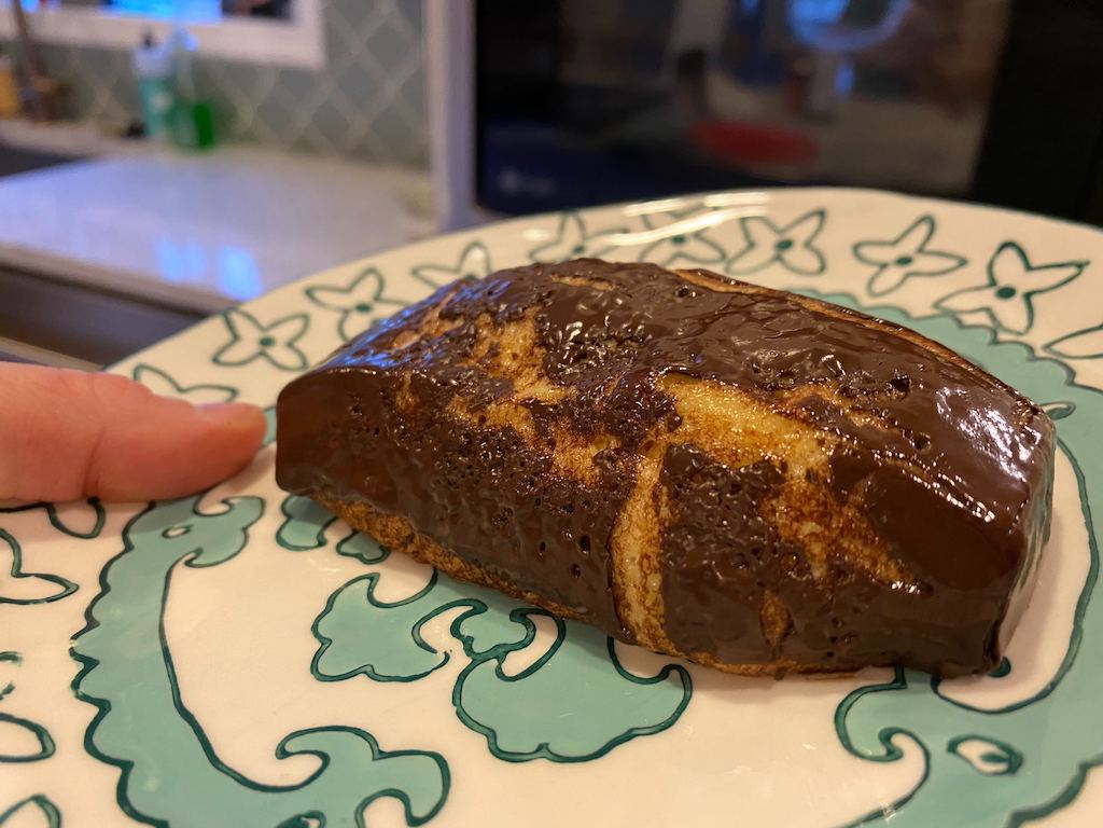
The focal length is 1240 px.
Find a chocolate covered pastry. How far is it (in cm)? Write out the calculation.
Location: (690, 464)
Edges: (282, 392), (1044, 530)
Apparent span = √((1044 - 282)² + (530 - 392)²) = 774 px
Actual span ≈ 9.8 cm
Distance = focal length × actual span / apparent span = 1240 × 9.8 / 774 = 15.7 cm
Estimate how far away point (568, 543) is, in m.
0.160
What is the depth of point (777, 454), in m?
0.151
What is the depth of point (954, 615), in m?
0.145
